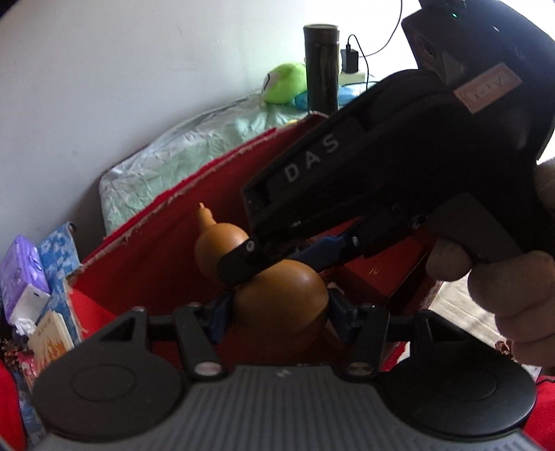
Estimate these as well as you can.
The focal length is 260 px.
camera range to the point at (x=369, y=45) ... 728 mm
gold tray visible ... no
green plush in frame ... yes
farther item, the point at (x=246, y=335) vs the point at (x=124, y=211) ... the point at (x=124, y=211)
